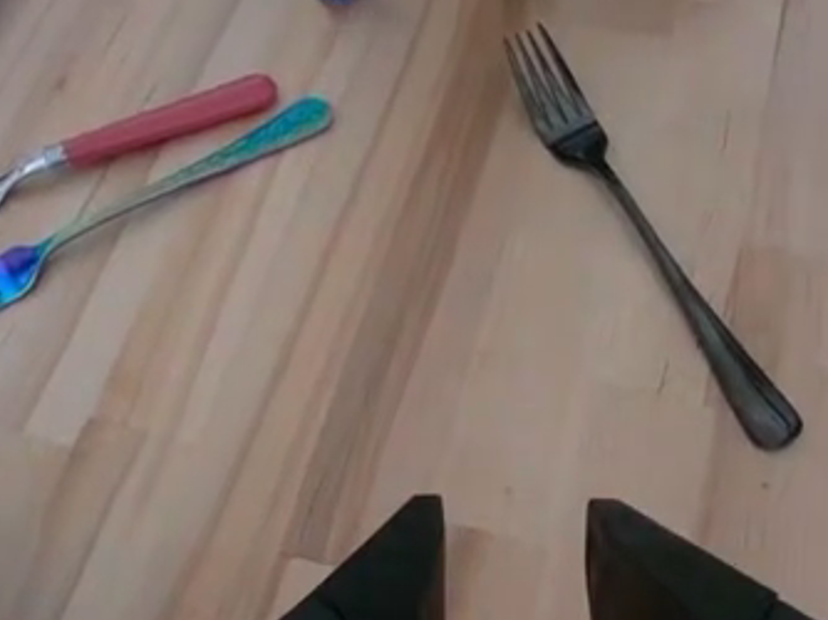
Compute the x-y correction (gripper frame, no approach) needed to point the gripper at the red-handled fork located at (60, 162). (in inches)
Move the gripper 7.4 inches to the left and 1.4 inches up.
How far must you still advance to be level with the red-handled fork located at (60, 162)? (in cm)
27.0 centimetres forward.
